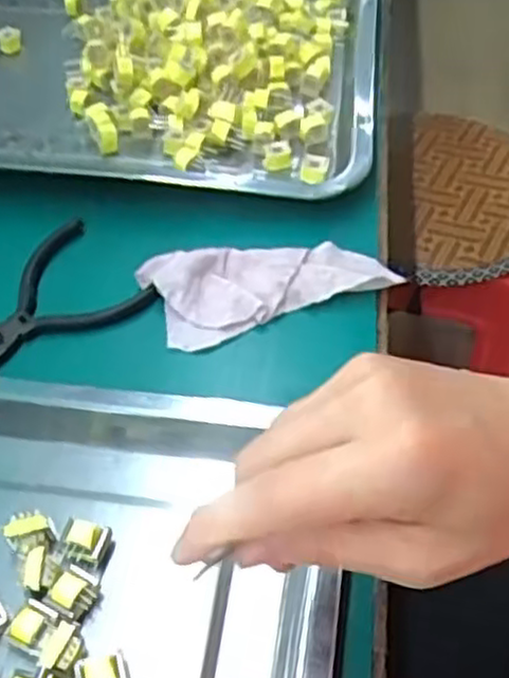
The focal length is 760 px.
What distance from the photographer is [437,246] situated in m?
0.84

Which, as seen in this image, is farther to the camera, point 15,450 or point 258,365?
point 258,365

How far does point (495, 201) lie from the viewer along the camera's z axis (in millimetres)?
880

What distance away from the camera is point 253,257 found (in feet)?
1.44

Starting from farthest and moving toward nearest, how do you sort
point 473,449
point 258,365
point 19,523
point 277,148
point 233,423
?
point 277,148 → point 258,365 → point 233,423 → point 19,523 → point 473,449

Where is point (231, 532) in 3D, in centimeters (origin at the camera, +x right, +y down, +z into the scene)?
(-0.7, 5.7, 21.8)

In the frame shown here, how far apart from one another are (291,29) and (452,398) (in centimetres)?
41.8

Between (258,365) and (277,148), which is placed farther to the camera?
(277,148)

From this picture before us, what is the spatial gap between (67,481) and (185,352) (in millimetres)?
96

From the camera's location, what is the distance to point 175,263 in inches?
16.98

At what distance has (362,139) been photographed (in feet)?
1.58

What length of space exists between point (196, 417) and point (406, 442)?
0.565ft

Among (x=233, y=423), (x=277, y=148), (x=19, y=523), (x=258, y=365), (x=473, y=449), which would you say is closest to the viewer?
(x=473, y=449)

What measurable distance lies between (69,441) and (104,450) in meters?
0.02

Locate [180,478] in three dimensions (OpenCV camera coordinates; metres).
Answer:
(-0.036, 0.068, 0.359)

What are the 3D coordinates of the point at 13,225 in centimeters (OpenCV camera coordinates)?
(-14.9, -6.8, 47.5)

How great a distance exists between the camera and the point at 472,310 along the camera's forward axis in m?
0.88

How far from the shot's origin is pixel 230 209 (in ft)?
1.52

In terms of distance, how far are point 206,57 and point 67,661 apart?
398 millimetres

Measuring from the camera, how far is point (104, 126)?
50.4 cm

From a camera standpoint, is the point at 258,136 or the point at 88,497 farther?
the point at 258,136

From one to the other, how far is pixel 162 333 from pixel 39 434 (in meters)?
0.09

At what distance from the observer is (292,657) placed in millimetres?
291
